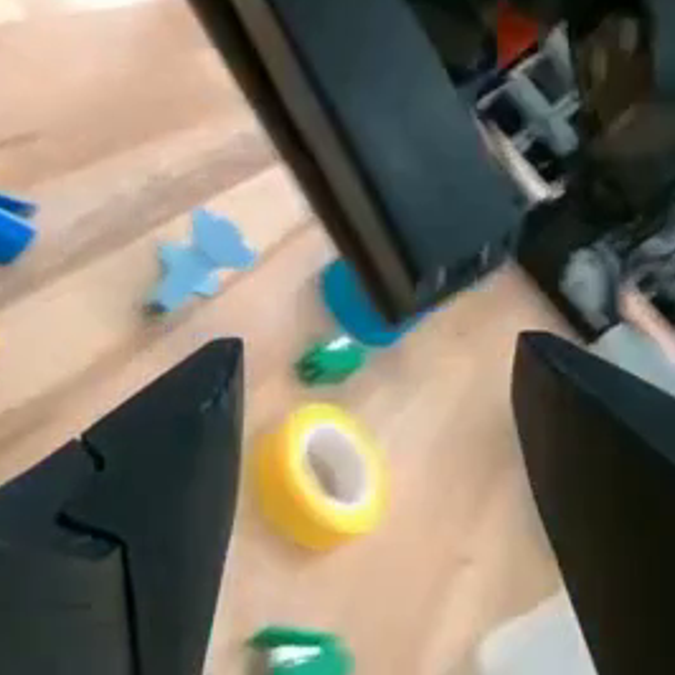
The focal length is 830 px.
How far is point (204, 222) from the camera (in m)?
0.38
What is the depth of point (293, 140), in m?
0.20
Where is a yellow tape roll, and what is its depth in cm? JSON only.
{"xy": [303, 498], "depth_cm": 34.8}
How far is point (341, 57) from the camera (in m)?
0.18
